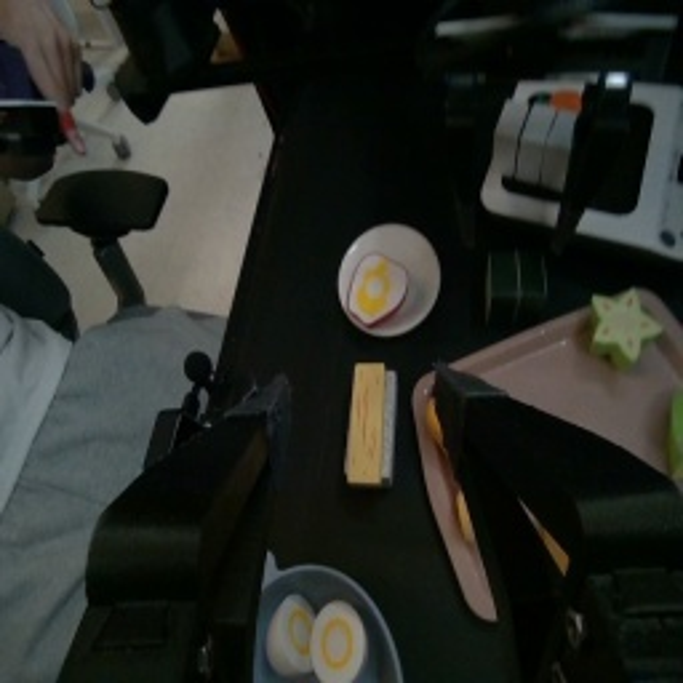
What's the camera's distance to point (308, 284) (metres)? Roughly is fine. 0.45 metres
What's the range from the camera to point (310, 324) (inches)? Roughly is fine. 17 inches
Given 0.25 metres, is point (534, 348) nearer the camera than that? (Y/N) N
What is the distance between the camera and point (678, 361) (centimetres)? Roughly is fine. 33 centimetres
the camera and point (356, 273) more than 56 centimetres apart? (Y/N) N
